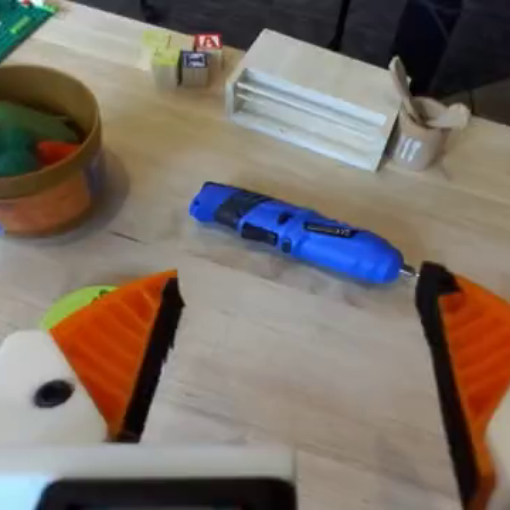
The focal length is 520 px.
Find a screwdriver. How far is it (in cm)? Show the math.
Position in the image: (296, 234)
Edges: (294, 258), (311, 210)
Apparent size = √((311 - 294)² + (258 - 210)²) = 51 px
Physical size ≈ 4.8 cm
Depth = focal length × physical size / apparent size = 520 × 4.8 / 51 = 48.9 cm
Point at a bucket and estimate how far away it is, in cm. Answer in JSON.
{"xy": [9, 149], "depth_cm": 42.0}
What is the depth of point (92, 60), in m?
0.63
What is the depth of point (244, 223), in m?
0.49
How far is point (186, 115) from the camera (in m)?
0.59
